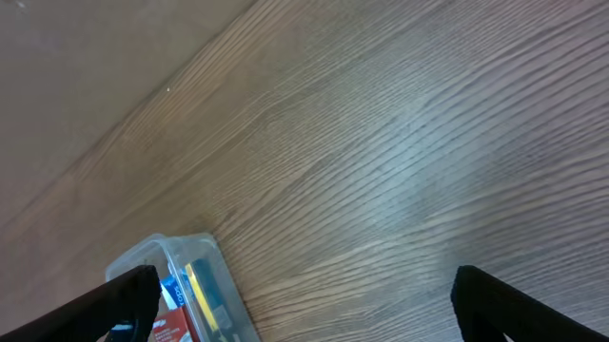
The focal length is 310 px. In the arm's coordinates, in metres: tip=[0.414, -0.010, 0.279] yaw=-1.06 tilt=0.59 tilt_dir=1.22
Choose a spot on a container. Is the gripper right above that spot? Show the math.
Container: at (178, 255)
Where the gripper would land: (402, 202)
Gap right in the image ~ -0.266 m
Gap up in the image ~ -0.072 m
Image right, in the arm's axes = (cos(yaw), sin(yaw)) = (cos(-1.06), sin(-1.06)) = (0.489, -0.872)
Image up, in the arm's axes = (-sin(yaw), cos(yaw)) = (0.872, 0.489)
Move = gap right * image right + gap up * image up = -0.266 * (0.489, -0.872) + (-0.072) * (0.872, 0.489) = (-0.193, 0.197) m
New position = tip + move = (0.414, -0.010) + (-0.193, 0.197) = (0.221, 0.187) m
Distance to move = sqrt((-0.193)**2 + 0.197**2) = 0.276 m
Lined up (within 0.02 m)? 0.276 >= 0.02, so no
